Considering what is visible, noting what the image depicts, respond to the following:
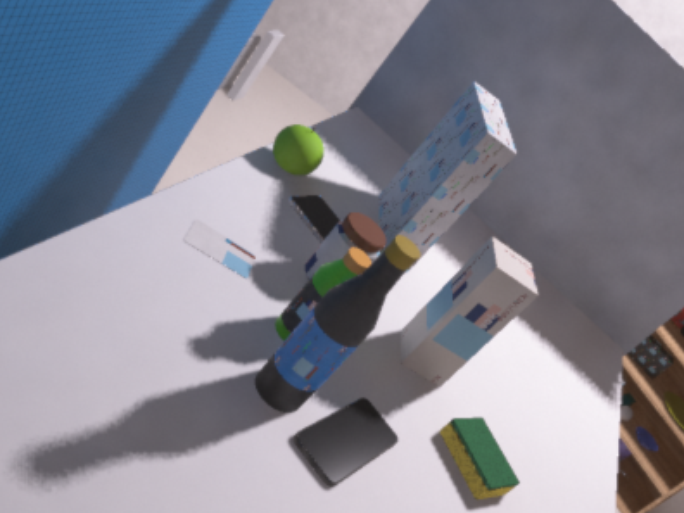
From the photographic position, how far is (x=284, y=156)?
1.133 metres

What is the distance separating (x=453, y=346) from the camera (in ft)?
3.140

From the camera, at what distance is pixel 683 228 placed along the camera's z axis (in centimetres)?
139.5

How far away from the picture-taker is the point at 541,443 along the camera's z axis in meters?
1.052

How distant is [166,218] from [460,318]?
38.0 cm

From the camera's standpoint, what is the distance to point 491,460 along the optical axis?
2.931ft

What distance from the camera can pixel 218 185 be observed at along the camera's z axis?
1027 millimetres

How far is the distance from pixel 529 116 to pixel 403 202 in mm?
411

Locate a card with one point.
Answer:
[220,249]

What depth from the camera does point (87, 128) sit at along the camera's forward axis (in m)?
1.326

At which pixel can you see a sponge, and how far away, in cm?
(479, 458), 88.1 cm

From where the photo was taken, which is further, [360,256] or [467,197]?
[467,197]

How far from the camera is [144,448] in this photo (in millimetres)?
655

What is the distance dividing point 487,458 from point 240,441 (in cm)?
33.3

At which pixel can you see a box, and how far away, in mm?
[448,171], 1088 mm

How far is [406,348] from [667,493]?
6.415ft

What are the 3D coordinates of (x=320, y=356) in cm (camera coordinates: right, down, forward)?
(-2.1, 10.0, 73.8)

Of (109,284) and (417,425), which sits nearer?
(109,284)

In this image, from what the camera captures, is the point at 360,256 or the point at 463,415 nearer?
the point at 360,256

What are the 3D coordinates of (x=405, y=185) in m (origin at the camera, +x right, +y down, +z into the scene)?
(0.105, -0.117, 1.223)
